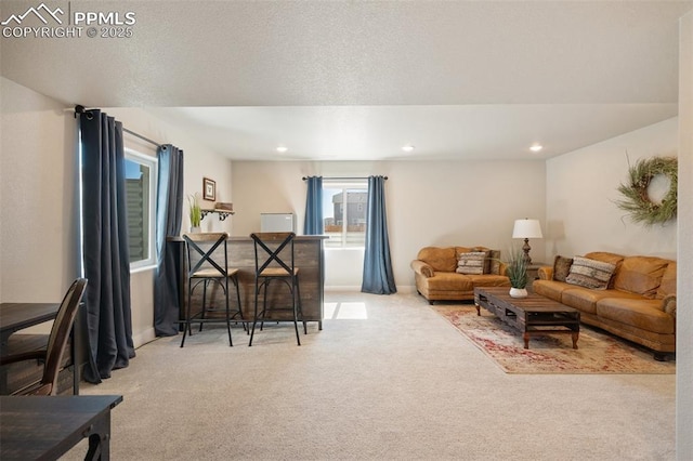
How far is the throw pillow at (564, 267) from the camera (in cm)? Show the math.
Endpoints: (564, 256), (559, 281)
True size ≈ 36.4 cm
Size in pixels = √((564 − 559)² + (281 − 256)²) = 25 px
Focal length ≈ 330 px
Depth = focal length × true size / size in pixels = 330 × 36.4 / 25 = 480.5 cm
